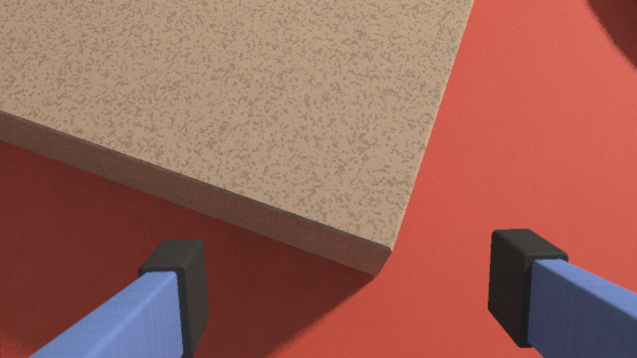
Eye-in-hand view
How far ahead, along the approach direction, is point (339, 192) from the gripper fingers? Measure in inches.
approximately 0.2in
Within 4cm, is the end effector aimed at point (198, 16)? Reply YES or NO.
NO
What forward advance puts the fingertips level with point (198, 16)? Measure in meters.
approximately 0.035m
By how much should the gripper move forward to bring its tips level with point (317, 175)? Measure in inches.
approximately 0.3in
